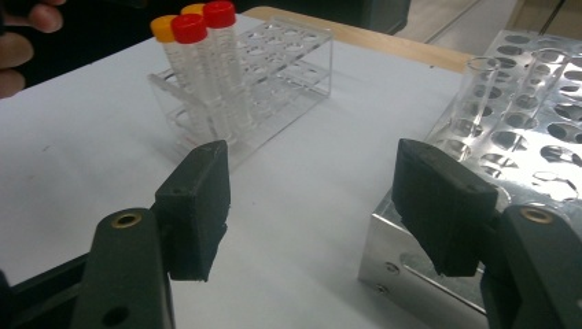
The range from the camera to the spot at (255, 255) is 20.8 cm.
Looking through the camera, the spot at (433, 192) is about 8.2 cm away.
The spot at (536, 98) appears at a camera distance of 19.2 cm.
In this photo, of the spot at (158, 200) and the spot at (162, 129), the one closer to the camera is the spot at (158, 200).
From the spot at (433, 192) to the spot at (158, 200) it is 7.2 cm.
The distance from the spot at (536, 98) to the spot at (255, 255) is 21.3 cm.
